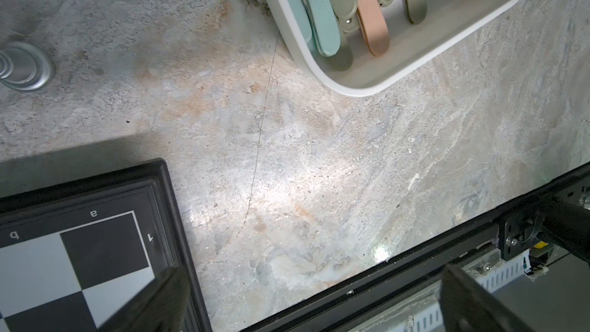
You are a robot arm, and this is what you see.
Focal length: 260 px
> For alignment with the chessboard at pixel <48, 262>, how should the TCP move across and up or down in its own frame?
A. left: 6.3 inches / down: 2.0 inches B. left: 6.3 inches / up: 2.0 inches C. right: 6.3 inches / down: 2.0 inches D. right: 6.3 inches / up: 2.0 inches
A
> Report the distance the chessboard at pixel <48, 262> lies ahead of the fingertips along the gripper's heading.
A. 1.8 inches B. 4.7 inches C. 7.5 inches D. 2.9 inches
A
